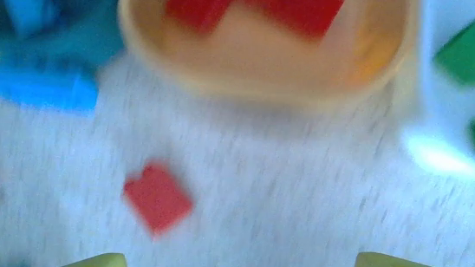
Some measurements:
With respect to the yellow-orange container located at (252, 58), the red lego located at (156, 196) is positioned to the left in the frame.
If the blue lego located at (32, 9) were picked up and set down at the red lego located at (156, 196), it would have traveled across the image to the right.
